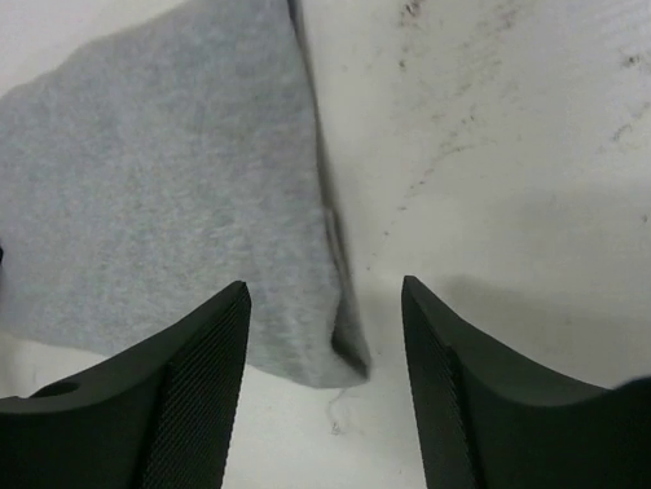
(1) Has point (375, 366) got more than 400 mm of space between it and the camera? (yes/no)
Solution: no
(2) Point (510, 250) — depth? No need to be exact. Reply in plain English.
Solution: 158 mm or so.
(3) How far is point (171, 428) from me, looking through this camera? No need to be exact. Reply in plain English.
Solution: Roughly 88 mm from the viewpoint.
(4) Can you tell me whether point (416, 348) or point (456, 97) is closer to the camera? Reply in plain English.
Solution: Closer: point (416, 348)
